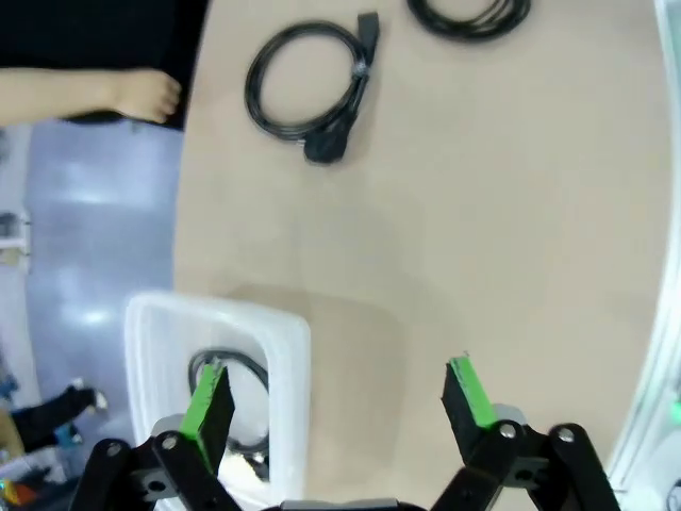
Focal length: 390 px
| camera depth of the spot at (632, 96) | 11.4in. |
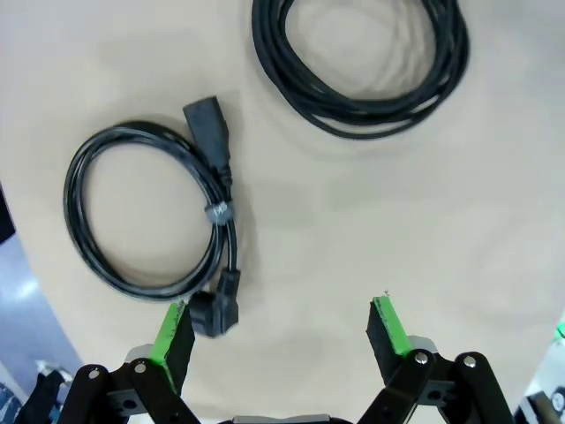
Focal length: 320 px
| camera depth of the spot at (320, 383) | 11.8in. |
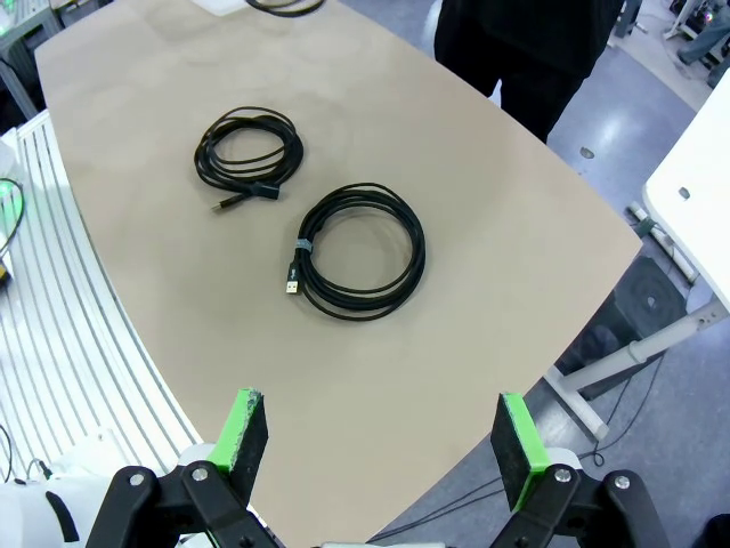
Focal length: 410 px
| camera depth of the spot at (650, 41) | 102.5in. |
